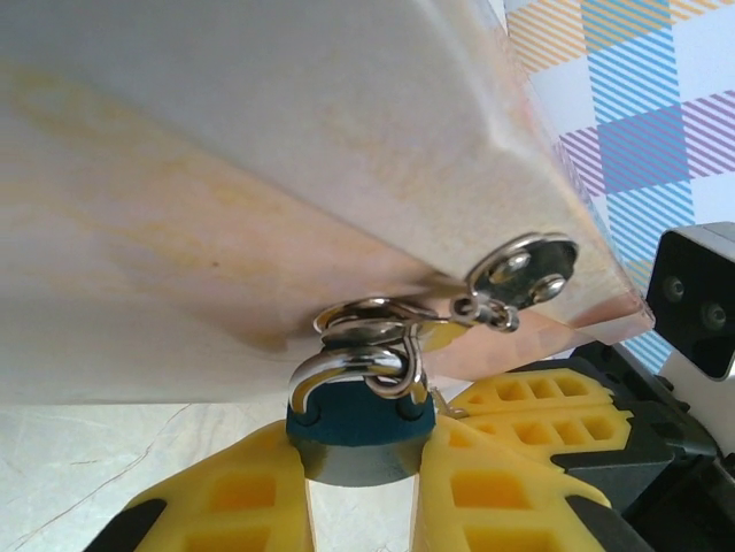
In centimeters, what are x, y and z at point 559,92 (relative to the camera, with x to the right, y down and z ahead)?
(25.8, -23.9, 57.9)

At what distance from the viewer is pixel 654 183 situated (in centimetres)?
53.6

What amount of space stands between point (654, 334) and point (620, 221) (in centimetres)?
14.6

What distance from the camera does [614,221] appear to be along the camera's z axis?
1.853 feet

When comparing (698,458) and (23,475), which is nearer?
(23,475)

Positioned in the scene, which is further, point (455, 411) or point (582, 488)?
point (455, 411)

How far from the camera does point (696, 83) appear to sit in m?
0.501

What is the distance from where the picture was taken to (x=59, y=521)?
0.122 m

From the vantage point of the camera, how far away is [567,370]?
173mm

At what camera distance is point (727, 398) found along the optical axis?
0.149 meters

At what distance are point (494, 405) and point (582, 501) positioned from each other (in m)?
0.099

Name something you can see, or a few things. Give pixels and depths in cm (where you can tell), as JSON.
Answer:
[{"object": "pink illustrated tin", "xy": [230, 150]}, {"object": "padlock", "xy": [358, 443], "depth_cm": 7.5}]

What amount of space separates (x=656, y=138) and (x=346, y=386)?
0.599 m

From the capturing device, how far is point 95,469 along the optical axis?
0.131 m

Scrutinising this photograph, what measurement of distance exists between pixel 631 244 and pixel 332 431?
1.955ft

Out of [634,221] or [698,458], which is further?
[634,221]

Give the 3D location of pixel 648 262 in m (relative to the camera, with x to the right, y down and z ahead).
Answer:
(0.354, -0.018, 0.551)

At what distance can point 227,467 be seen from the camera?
0.071 metres
